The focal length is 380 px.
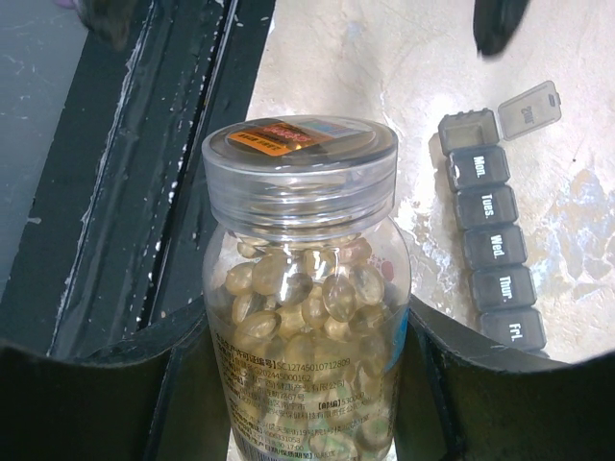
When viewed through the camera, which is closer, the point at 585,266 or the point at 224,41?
the point at 585,266

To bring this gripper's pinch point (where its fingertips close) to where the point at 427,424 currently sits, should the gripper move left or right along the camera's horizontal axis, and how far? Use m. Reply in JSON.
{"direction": "right", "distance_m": 0.026}

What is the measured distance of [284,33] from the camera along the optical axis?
31.2cm

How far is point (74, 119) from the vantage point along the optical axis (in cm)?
30.6

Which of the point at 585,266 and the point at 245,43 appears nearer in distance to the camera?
the point at 585,266

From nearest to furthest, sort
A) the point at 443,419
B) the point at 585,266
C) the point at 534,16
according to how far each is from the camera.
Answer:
the point at 443,419
the point at 585,266
the point at 534,16

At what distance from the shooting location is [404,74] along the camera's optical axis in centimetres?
30.0

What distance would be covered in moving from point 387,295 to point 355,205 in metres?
0.022

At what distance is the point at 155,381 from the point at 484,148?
0.867 feet

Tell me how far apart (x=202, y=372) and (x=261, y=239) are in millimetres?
38

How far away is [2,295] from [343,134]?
33.6cm

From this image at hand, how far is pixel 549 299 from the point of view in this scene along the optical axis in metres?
0.269

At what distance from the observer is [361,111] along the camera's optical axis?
298 mm

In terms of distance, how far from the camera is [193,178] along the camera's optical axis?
309mm

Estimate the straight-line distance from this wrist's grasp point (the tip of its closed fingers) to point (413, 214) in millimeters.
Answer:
158

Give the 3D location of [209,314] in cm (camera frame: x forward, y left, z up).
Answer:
(9.0, 2.5, -1.9)

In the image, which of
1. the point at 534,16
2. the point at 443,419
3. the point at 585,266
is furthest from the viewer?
the point at 534,16

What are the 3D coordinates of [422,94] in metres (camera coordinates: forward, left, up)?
(0.296, -0.084, 0.112)

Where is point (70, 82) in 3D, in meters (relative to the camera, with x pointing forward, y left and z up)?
(0.311, 0.204, 0.129)

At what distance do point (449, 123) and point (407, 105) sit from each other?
4.2 centimetres

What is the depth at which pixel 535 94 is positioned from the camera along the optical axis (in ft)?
0.802

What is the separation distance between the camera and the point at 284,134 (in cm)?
7.2

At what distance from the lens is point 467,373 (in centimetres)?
6.2

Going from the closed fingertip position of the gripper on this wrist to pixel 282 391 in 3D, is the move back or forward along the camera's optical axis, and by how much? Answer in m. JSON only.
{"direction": "back", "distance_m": 0.071}

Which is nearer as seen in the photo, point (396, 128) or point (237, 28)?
point (396, 128)

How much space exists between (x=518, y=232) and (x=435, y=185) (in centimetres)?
6.6

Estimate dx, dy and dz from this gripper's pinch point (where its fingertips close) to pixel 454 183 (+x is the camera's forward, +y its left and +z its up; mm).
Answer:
(115, -99, 55)
